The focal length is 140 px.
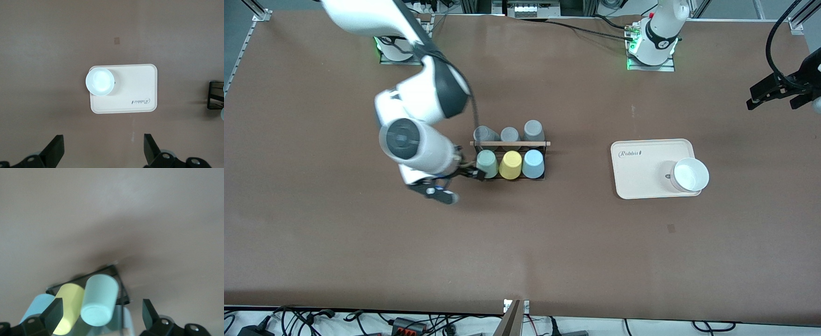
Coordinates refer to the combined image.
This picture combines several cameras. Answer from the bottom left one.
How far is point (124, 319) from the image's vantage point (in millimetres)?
297

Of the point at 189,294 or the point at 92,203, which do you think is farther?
the point at 189,294

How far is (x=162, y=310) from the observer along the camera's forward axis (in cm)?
42.8

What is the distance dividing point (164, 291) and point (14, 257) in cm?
45.8

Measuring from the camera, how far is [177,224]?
1.135 ft

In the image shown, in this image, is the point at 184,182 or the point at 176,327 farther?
the point at 184,182

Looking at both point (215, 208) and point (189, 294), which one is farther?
point (189, 294)

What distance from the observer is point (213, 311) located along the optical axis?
1.384 ft

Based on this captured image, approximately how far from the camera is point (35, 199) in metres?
0.343

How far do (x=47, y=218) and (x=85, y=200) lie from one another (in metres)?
0.114

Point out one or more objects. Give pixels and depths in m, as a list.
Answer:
- yellow cup [70, 303]: 0.278 m
- mint cup [99, 301]: 0.245 m

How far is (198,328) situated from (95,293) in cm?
18.9

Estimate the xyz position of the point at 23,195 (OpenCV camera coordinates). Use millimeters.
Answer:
(-227, -145, 341)

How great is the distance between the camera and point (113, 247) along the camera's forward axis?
0.372 metres

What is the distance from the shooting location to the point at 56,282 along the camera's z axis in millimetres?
415

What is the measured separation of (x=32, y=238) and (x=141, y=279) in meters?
0.328

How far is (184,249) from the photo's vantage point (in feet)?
1.200

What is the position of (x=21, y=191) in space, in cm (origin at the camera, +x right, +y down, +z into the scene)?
(-23.1, -15.4, 33.8)
